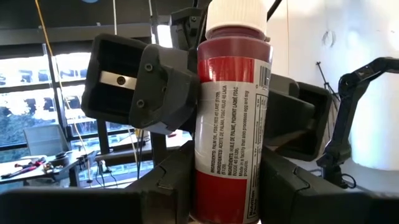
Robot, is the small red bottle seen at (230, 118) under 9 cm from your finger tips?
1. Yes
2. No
1.

